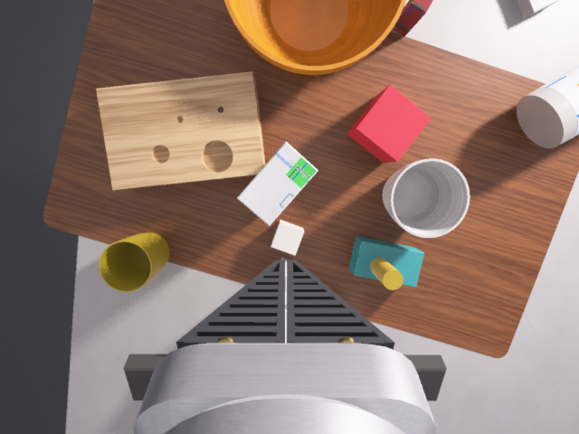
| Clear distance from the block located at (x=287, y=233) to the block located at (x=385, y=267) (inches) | 2in |
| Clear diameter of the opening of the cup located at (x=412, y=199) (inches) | 3in |
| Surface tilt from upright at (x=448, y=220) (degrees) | 6 deg |
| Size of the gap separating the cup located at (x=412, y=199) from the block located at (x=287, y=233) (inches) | 3in |
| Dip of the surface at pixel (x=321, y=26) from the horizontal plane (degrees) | 0 deg |
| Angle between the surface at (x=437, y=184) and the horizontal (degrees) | 79 deg |
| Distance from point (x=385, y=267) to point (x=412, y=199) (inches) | 4in |
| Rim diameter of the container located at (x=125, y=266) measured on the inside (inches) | 2in |
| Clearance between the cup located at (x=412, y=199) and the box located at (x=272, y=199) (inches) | 3in |
